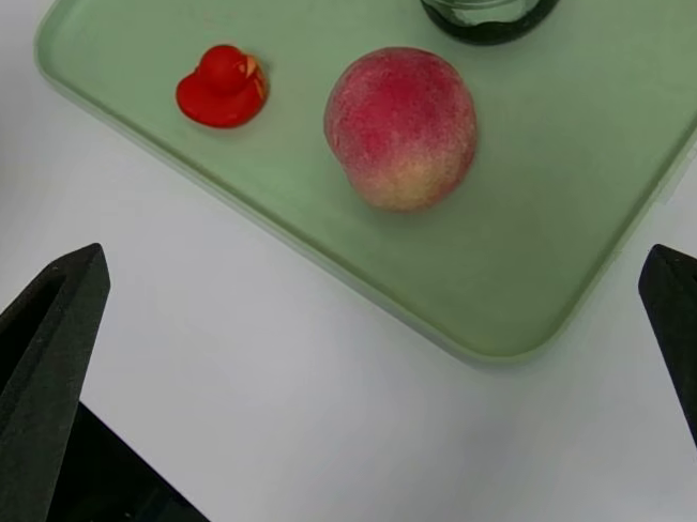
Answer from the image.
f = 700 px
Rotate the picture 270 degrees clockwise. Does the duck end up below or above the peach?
below
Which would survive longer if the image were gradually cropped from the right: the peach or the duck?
the duck
